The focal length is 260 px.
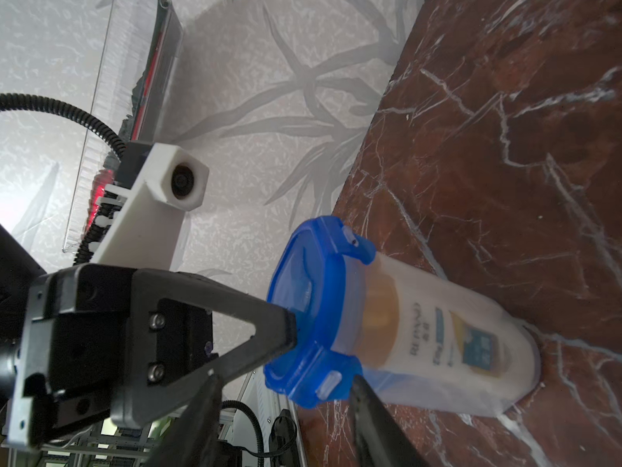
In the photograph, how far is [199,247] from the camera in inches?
20.41

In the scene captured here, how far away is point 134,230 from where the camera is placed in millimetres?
141

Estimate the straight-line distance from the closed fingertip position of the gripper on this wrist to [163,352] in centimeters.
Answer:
6.4

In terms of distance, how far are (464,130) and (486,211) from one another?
0.088 metres

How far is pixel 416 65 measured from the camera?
38.2 cm

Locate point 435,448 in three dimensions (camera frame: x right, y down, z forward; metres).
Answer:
(0.089, 0.146, 0.202)

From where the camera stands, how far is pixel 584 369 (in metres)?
0.151

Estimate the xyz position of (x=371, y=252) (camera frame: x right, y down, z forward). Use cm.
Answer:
(2.8, 0.9, 13.2)

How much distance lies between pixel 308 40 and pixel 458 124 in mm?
303

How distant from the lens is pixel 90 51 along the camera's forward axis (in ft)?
1.216

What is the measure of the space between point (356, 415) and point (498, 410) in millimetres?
135

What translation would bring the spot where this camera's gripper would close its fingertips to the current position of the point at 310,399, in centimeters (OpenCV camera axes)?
(0.9, 1.6, 2.0)

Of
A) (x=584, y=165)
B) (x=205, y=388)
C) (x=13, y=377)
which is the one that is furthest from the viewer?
(x=584, y=165)

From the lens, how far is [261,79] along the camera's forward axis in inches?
17.62

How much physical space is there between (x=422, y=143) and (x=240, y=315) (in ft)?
0.954

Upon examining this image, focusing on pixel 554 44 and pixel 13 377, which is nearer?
pixel 13 377

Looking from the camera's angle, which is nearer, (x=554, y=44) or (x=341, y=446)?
(x=554, y=44)

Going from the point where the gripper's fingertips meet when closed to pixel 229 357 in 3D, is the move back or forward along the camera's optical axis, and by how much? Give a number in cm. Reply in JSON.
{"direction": "forward", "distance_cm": 1.9}

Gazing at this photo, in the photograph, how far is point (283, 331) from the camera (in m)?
0.112

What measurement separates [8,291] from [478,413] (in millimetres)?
283

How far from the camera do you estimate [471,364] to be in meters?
0.143

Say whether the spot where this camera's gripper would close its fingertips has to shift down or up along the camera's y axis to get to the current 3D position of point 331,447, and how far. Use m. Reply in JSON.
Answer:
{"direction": "down", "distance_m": 0.175}

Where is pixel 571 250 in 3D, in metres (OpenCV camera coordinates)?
(0.150, 0.009, 0.171)

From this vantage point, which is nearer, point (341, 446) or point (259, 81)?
point (341, 446)

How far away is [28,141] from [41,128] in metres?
0.032

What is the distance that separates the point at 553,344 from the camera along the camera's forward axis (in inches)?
6.48

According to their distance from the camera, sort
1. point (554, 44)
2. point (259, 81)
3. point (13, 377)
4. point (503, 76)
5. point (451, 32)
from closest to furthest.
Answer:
point (13, 377) < point (554, 44) < point (503, 76) < point (451, 32) < point (259, 81)
